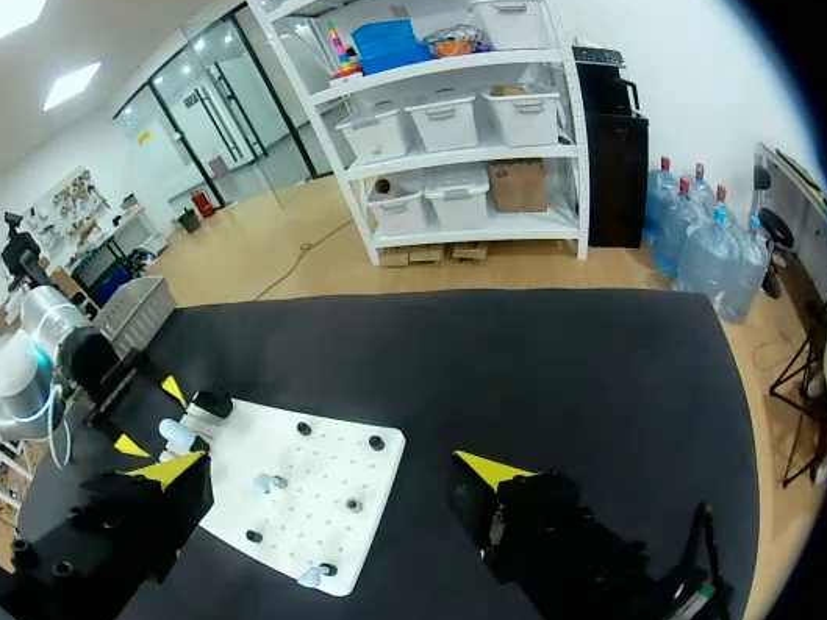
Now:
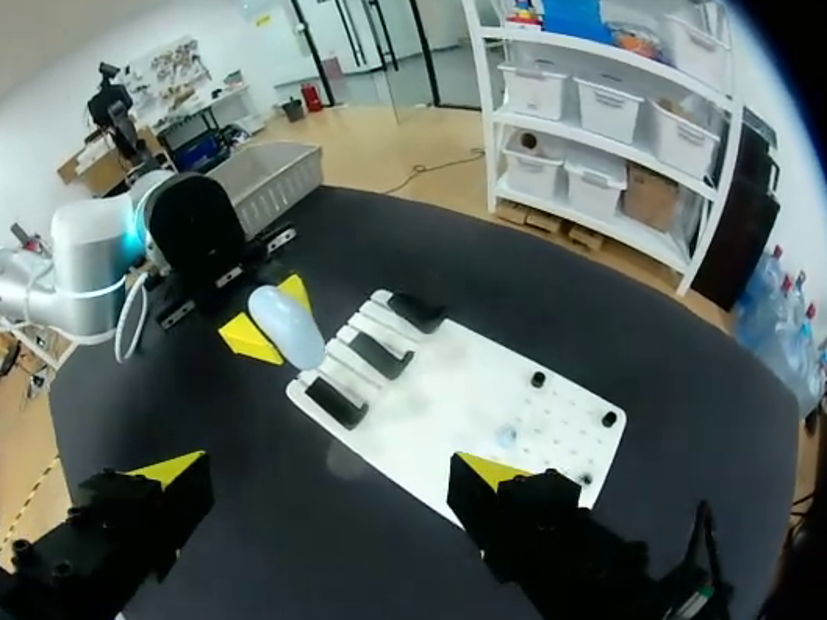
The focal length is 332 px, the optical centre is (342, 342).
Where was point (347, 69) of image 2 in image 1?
[231, 165]
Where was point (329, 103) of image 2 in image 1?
[219, 205]
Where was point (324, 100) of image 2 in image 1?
[215, 203]
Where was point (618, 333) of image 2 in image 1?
[397, 353]
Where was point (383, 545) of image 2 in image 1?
[217, 580]
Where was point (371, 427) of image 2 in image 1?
hidden
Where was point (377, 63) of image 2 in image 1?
[250, 155]
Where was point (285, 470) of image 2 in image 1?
hidden
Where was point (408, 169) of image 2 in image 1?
[296, 250]
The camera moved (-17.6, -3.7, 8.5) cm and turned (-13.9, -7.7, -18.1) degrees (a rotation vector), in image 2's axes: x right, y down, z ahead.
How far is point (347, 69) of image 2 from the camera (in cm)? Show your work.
In image 1: (231, 165)
Lens distortion: too large to triangulate
Estimated depth ≈ 291.9 cm
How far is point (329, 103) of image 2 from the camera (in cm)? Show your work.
In image 1: (219, 205)
Lens distortion: too large to triangulate
Estimated depth ≈ 346.5 cm
